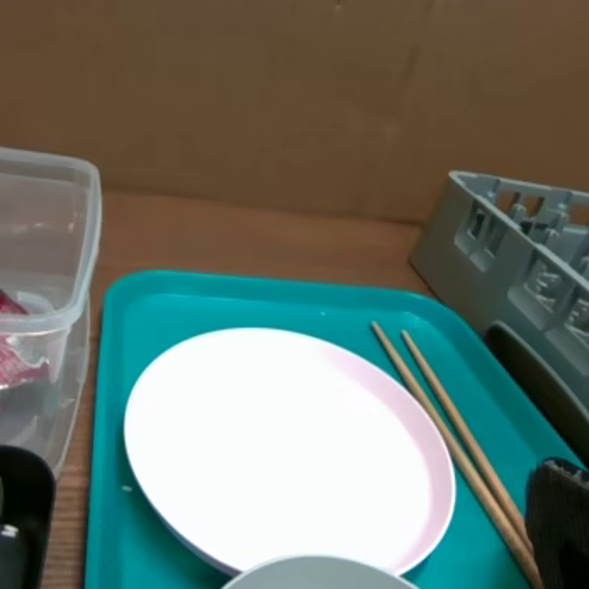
the teal tray @ (165, 306) left or right of hand: left
gripper approach distance the teal tray @ (165, 306): 0.302 meters
